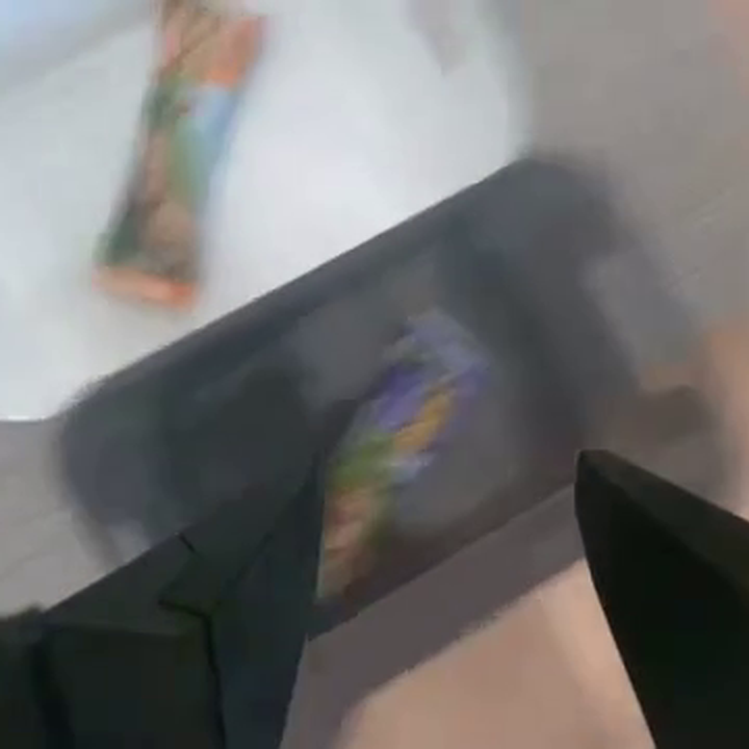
In the camera on the hand, the orange bar located at x=186, y=144 is how much up or down from the gripper center line? 0.048 meters up
Quick sanity check: is the purple-green bar located at x=406, y=425 closer than 0.08 meters to the end effector tips? No
What side-to-side motion aligns the claw with the dark grey bin located at x=544, y=271? 0.061 meters right
The orange bar located at x=186, y=144, left of the hand or right of it? Left
